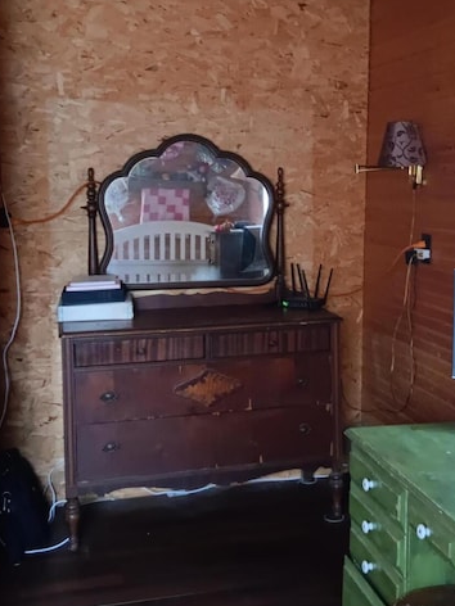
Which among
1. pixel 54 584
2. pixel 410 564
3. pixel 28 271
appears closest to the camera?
pixel 410 564

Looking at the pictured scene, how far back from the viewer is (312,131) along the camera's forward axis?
391 cm

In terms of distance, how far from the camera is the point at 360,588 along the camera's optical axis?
232 centimetres

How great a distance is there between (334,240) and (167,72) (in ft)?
3.75

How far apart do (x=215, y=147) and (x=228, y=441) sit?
135 cm

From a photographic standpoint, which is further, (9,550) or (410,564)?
(9,550)

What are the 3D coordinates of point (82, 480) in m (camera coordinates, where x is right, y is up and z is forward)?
(-0.57, -0.70, 3.35)

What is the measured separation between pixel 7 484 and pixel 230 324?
108 cm

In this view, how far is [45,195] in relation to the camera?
3.69 m

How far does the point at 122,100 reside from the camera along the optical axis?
370 cm

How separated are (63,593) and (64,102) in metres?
2.03

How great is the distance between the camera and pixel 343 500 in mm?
3701

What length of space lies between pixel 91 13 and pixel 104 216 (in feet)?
2.97

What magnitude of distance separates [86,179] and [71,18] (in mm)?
711

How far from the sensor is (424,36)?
3.29m

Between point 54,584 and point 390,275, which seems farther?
point 390,275

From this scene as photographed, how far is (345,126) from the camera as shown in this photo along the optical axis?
12.9ft

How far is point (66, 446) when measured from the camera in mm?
3338

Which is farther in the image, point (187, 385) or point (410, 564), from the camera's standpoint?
point (187, 385)

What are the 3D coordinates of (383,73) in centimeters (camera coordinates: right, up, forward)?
(73, 108, 372)

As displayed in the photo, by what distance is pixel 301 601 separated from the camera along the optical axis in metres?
2.92

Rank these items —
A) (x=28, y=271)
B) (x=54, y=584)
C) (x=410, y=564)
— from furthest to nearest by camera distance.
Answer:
1. (x=28, y=271)
2. (x=54, y=584)
3. (x=410, y=564)

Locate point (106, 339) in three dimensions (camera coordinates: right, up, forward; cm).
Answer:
(-48, -14, 330)
